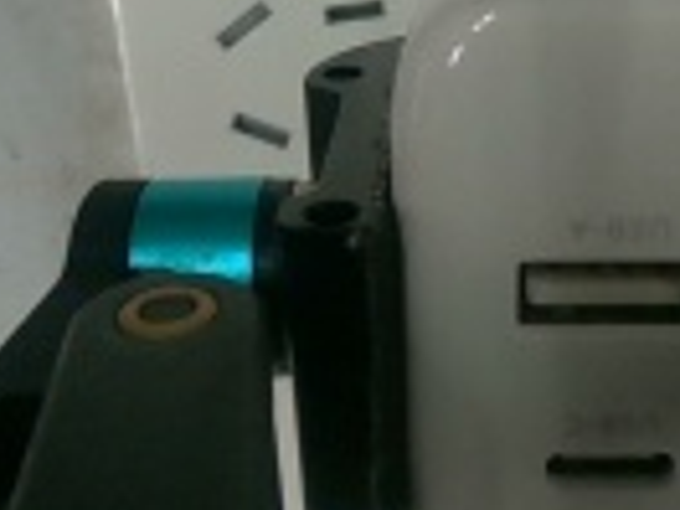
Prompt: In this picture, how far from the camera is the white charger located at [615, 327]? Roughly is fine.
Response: Roughly 8 cm.

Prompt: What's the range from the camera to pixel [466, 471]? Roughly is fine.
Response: Roughly 9 cm.

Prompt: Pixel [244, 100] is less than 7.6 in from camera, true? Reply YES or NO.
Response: YES.

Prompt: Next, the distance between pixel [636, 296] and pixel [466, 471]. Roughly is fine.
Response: Roughly 2 cm.

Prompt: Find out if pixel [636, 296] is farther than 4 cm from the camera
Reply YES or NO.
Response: YES.

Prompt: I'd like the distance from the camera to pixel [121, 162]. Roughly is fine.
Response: Roughly 18 cm.

